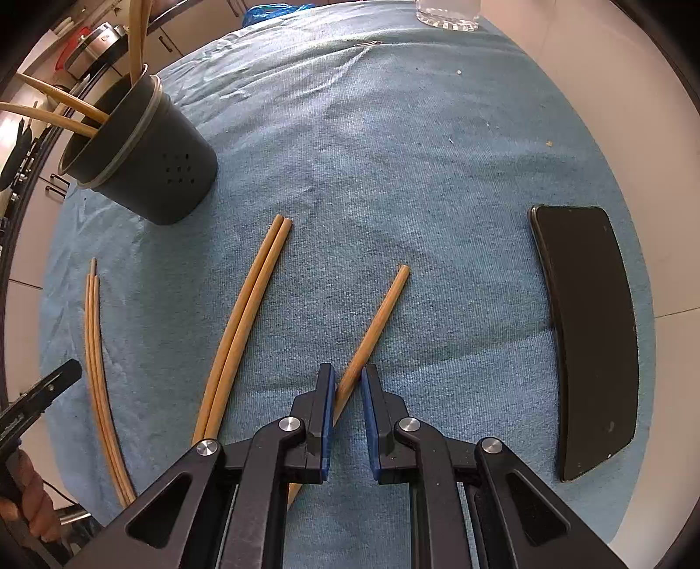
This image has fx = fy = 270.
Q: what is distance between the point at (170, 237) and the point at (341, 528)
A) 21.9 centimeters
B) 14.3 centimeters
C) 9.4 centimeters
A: A
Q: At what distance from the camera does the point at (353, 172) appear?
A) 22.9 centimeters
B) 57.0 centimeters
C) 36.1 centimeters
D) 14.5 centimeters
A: D
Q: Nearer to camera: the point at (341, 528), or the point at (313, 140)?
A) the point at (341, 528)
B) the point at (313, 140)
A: A
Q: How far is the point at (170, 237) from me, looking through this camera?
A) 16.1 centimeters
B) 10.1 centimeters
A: A
